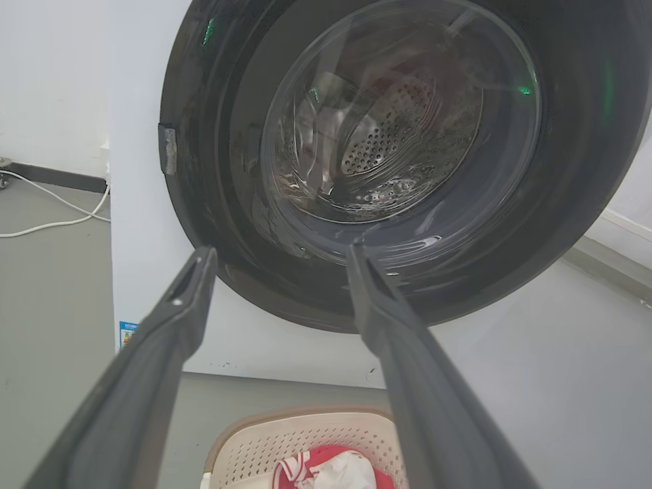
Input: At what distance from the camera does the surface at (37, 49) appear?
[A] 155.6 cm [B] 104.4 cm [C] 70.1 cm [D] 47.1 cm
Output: [C]
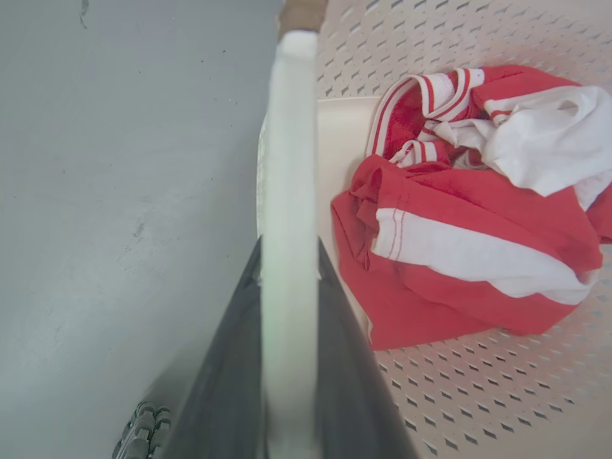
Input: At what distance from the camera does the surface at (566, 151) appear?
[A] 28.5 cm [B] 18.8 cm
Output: [B]
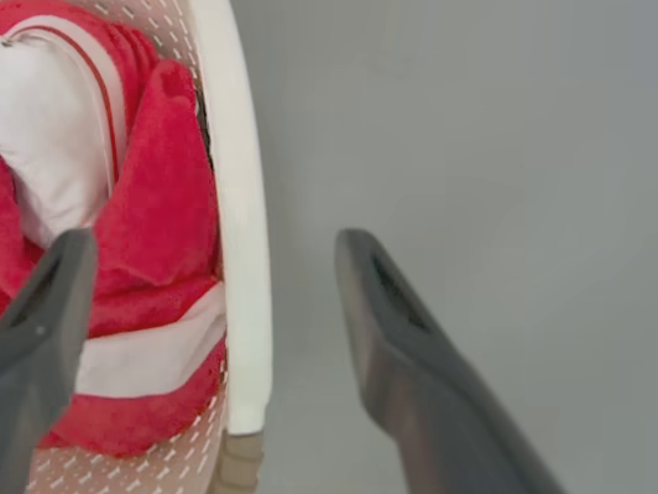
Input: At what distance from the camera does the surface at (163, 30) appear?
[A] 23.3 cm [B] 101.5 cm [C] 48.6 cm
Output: [A]
